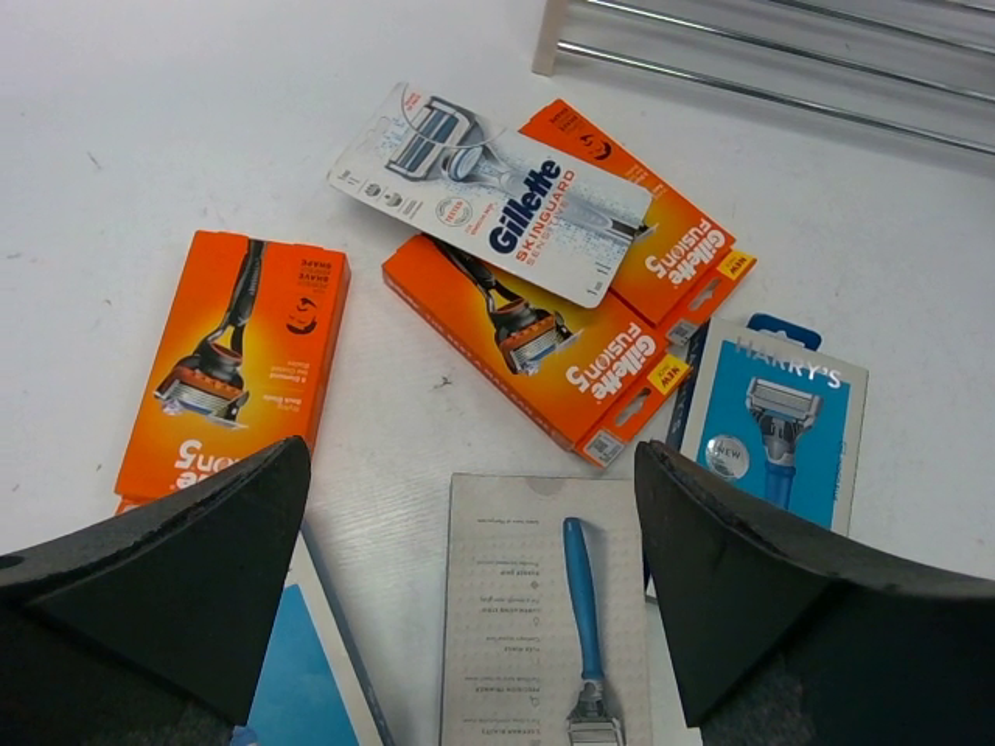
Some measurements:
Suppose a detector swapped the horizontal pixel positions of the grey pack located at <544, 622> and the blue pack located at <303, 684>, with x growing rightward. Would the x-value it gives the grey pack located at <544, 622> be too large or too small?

too small

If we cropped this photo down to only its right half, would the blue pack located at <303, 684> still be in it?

no

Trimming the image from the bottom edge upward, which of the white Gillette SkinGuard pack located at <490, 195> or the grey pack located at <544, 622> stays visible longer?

the white Gillette SkinGuard pack

